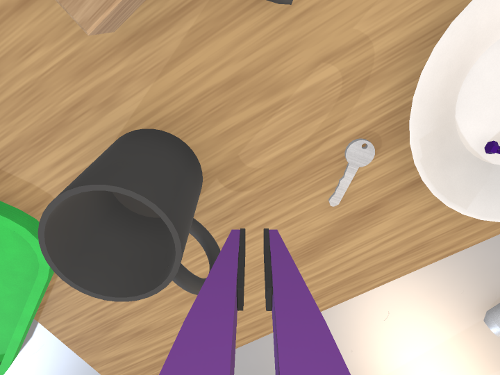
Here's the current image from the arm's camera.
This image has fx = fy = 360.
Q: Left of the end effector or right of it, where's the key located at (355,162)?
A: Hmm, right.
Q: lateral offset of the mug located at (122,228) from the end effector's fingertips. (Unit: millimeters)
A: 88 millimeters to the left, roughly.
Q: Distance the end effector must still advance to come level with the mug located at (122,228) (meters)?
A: Something like 0.071 meters.
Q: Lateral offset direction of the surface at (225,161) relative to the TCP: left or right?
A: Confirmed: left.
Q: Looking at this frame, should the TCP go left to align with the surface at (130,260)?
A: yep
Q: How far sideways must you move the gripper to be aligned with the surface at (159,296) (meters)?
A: 0.079 meters to the left, more or less.
